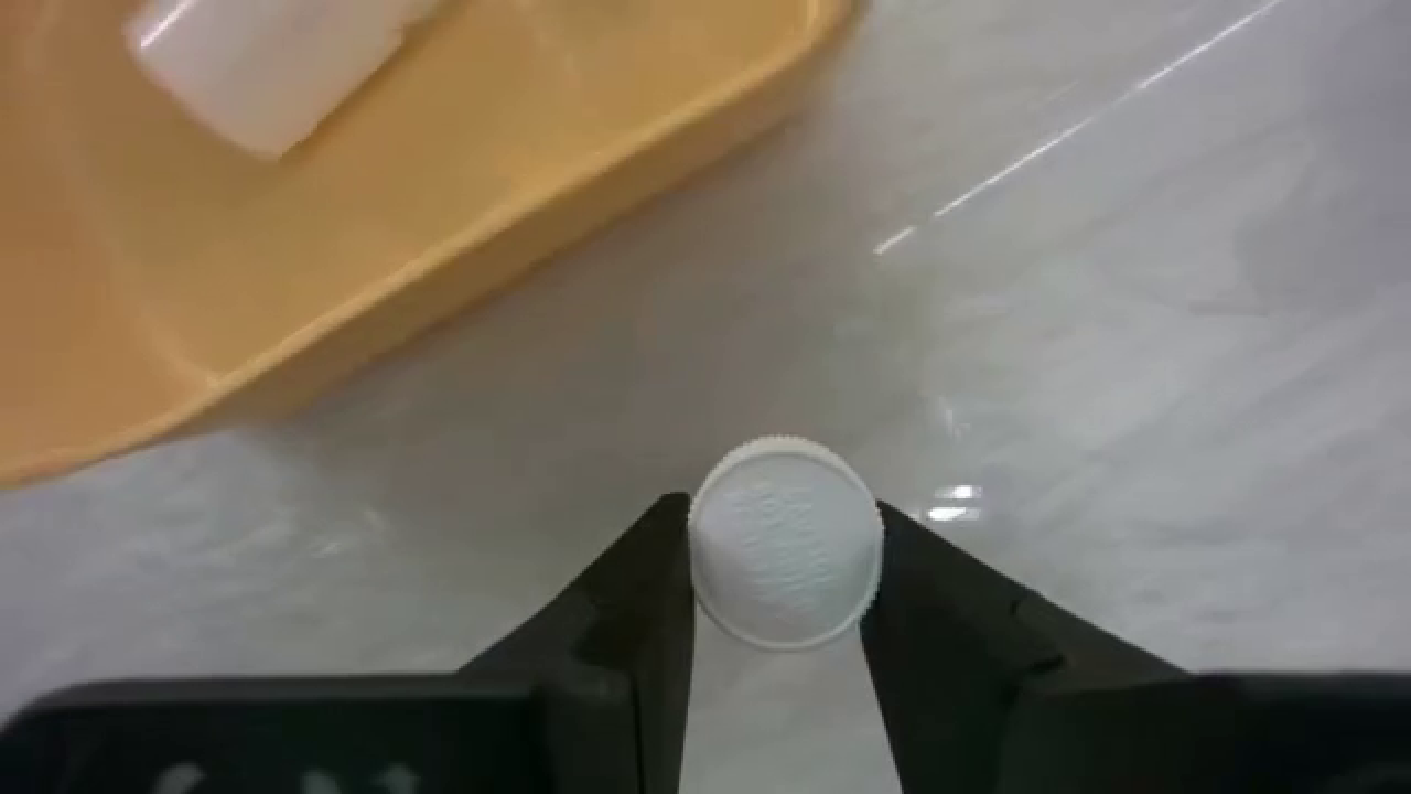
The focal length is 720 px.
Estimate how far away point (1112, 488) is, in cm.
15.2
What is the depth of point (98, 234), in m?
0.16
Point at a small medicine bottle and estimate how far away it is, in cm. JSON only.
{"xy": [785, 543], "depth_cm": 9.0}
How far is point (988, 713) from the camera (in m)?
0.06
